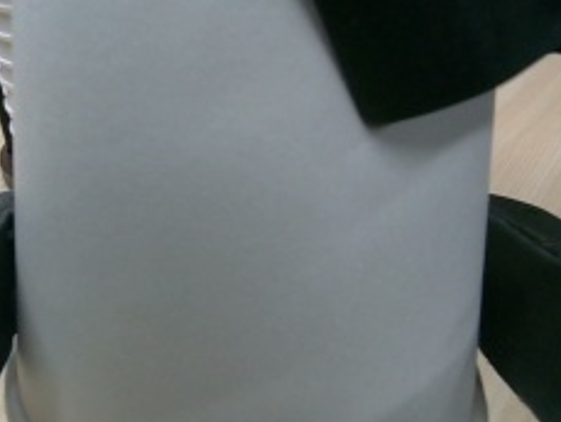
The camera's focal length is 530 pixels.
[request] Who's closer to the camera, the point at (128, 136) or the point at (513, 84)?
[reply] point at (128, 136)
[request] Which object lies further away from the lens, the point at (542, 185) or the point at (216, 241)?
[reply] point at (542, 185)
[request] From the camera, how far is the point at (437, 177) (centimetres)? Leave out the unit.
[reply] 6.6
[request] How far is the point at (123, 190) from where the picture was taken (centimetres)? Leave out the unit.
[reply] 6.0
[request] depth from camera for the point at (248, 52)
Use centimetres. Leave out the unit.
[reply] 5.5
